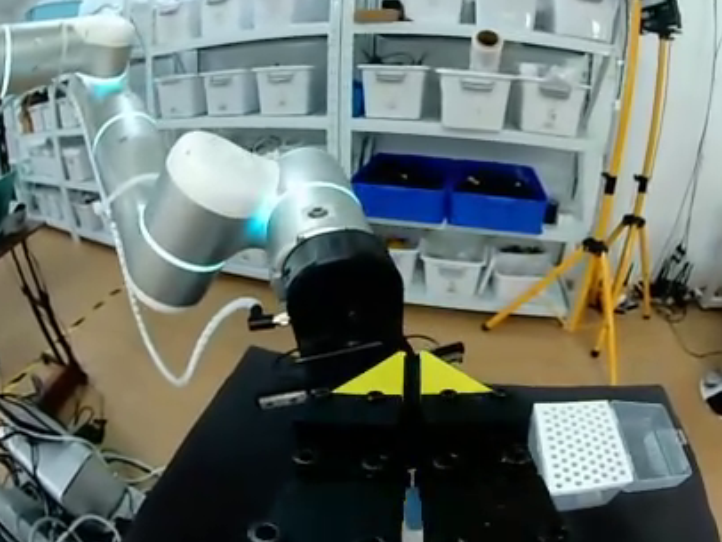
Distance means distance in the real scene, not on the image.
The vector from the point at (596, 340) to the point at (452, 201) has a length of 3 ft.
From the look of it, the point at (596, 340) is 5 ft from the camera.
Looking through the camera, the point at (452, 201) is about 5 ft away.
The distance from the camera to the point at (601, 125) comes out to 5 ft.
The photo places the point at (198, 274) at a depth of 1 ft.
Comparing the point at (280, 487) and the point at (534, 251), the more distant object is the point at (534, 251).
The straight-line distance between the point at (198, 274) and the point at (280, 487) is 1 ft.
